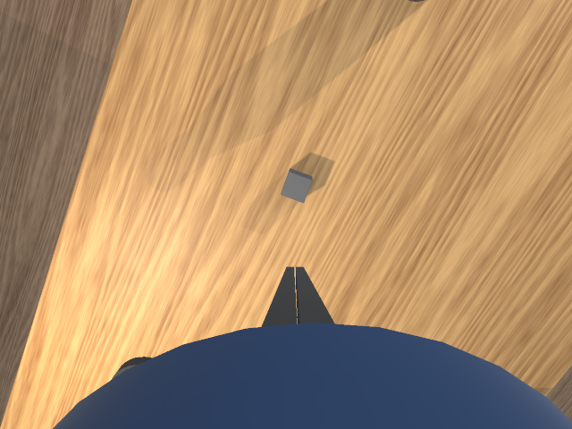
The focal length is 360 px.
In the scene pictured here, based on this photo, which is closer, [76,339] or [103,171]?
[103,171]

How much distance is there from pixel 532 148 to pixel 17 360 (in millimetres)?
1953

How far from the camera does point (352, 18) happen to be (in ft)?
1.221

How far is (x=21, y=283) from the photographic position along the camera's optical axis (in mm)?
1451

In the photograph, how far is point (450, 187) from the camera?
0.411m

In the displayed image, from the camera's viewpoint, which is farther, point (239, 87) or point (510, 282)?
point (510, 282)

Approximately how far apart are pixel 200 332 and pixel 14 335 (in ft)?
4.918

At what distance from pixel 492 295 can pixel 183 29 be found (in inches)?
18.44

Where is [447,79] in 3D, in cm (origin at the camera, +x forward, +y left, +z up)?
(38.2, -17.0, 14.2)

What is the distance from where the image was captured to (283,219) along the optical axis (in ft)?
1.415

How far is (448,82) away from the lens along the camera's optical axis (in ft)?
1.257

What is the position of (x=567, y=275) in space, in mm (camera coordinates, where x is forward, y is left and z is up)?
(431, -335, -73)

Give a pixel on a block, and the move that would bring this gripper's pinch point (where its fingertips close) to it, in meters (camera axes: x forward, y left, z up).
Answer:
(297, 185), offset (0.249, -0.009, 0.055)

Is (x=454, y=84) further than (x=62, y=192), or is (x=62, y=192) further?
(x=62, y=192)

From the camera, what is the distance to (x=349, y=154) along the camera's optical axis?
1.337 ft

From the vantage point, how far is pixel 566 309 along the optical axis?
44.2 centimetres

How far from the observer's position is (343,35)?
14.83 inches

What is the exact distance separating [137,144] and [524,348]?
53.5 cm
